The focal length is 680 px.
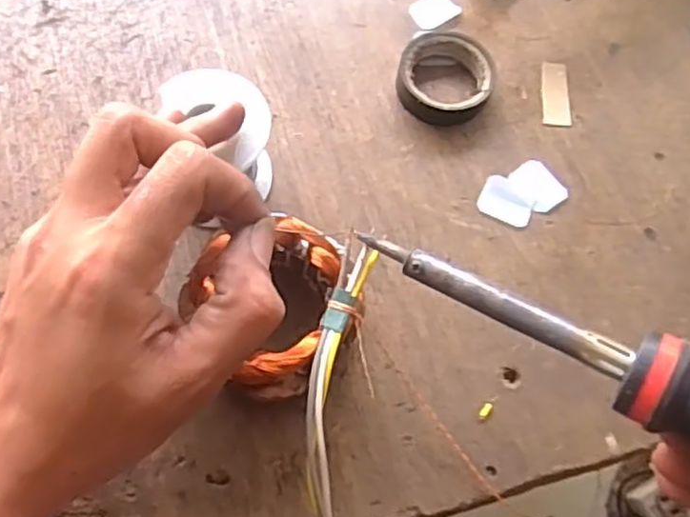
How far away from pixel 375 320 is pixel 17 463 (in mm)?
160

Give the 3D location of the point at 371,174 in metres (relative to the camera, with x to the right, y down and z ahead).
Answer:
(0.012, -0.043, 0.342)

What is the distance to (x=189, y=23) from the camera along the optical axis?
0.36m

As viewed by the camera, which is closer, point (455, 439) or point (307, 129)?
point (455, 439)

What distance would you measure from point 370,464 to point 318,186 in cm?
12.7

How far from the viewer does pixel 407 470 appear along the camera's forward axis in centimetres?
30.1

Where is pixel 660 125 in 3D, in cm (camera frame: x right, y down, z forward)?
(15.7, -7.0, 36.3)

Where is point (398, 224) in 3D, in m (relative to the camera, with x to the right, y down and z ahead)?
(0.024, -0.018, 0.335)

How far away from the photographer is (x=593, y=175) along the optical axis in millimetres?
350

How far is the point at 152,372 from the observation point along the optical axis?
21.4cm

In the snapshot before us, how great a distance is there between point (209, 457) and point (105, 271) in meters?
0.13

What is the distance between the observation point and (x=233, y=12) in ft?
1.20

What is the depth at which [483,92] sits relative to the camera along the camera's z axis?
345 mm

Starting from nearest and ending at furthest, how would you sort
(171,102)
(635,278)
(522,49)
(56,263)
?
(56,263), (171,102), (635,278), (522,49)

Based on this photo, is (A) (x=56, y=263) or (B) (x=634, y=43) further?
(B) (x=634, y=43)

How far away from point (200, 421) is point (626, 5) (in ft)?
1.04

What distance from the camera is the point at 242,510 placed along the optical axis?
0.29 meters

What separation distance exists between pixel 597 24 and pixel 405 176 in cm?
14.5

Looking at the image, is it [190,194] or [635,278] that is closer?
[190,194]

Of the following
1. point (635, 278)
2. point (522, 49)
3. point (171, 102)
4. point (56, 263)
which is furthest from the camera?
point (522, 49)

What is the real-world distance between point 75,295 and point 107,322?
0.01 meters

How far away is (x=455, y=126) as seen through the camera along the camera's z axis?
0.35 metres

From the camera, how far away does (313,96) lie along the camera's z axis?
35.4 cm
